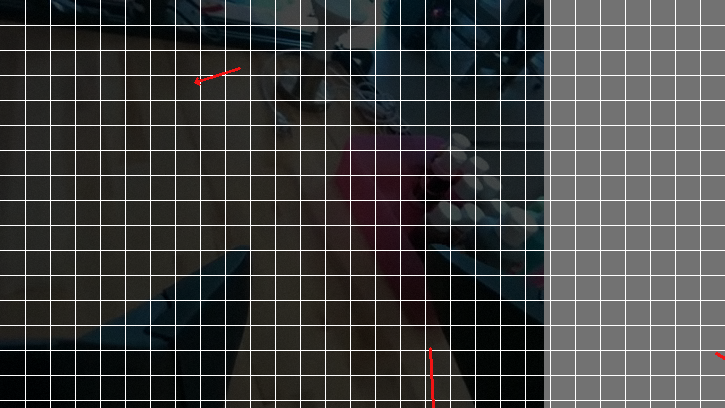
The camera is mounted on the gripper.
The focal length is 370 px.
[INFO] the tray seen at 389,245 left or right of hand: right
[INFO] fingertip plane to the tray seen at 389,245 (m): 0.28
